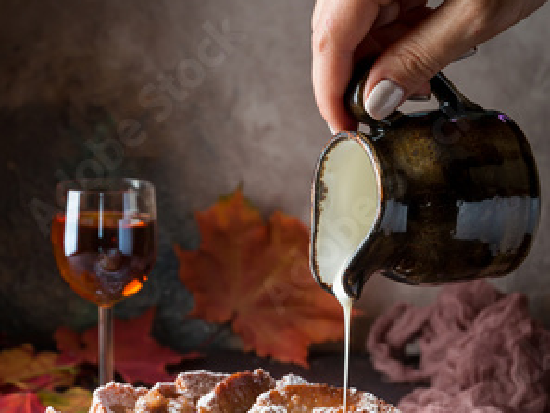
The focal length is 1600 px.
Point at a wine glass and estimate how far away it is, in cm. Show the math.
Position in the image: (104, 247)
Endpoints: (104, 180), (104, 384)
Size in the image = 384 - 180 = 204 px
Physical size ≈ 14.7 cm
Distance from the camera = focal length · physical size / size in the image = 1600 · 14.7 / 204 = 115.3 cm
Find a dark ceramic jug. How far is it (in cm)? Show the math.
Position in the image: (423, 195)
Endpoints: (313, 223), (536, 169)
Size in the image = √((536 - 313)² + (223 - 169)²) = 229 px
Physical size ≈ 12.0 cm
Distance from the camera = focal length · physical size / size in the image = 1600 · 12.0 / 229 = 83.8 cm
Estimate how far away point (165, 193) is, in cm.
151.6
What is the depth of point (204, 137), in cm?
150.7
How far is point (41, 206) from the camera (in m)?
1.491
